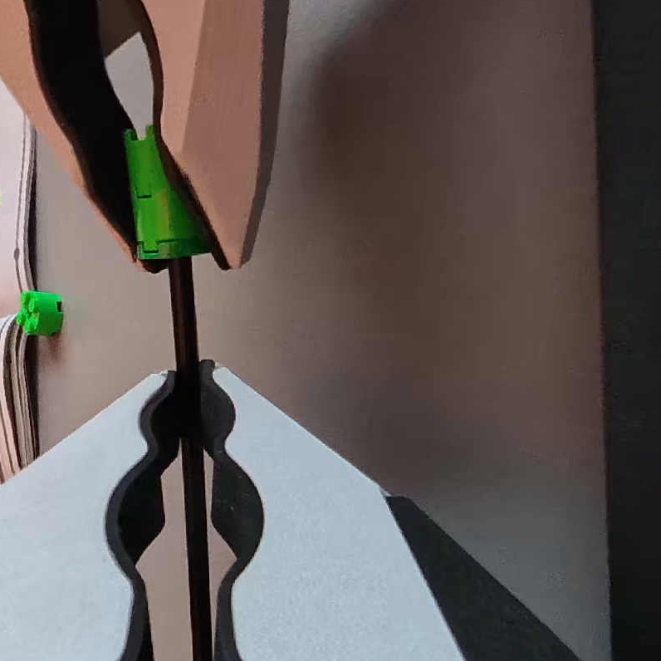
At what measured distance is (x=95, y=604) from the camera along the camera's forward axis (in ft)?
0.233

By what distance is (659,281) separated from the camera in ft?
0.306

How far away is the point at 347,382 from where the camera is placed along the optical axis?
145mm

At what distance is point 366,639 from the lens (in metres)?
0.073

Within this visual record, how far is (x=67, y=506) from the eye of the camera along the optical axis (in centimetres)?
8.6

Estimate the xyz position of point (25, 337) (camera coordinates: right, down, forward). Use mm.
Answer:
(-117, 3, 239)

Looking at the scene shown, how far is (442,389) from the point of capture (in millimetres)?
130

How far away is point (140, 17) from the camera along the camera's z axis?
10.6cm

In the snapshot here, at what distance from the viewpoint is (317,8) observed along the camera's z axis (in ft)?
0.531

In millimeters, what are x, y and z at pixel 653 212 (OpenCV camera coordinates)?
(37, -13, 95)

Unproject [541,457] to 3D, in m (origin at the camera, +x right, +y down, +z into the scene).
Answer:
(0.033, 0.022, 0.117)

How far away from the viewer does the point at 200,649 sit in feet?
0.434
